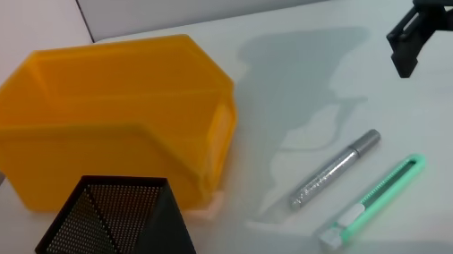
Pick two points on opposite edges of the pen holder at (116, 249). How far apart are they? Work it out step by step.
Physical span ≈ 10.6 cm
Opposite edges: (40, 241), (191, 241)
Apparent span = 191 - 40 = 151 px
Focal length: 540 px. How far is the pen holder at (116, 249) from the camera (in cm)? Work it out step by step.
Distance from the camera = focal length × physical span / apparent span = 540 × 10.6 / 151 = 37.9 cm
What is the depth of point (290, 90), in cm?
61.3
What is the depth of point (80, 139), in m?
0.458
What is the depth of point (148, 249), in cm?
33.9
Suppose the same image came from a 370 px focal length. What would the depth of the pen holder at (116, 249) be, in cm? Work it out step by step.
Distance from the camera = focal length × physical span / apparent span = 370 × 10.6 / 151 = 26.0 cm
